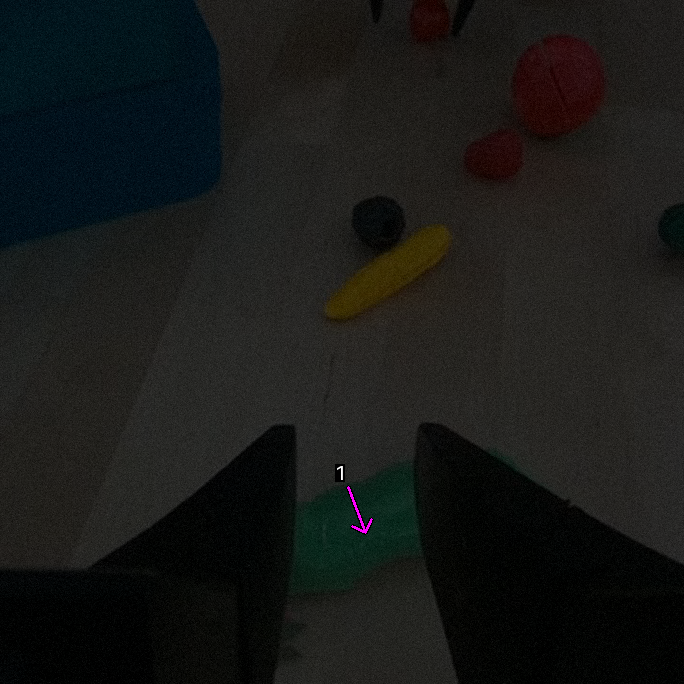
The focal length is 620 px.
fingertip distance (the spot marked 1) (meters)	0.084
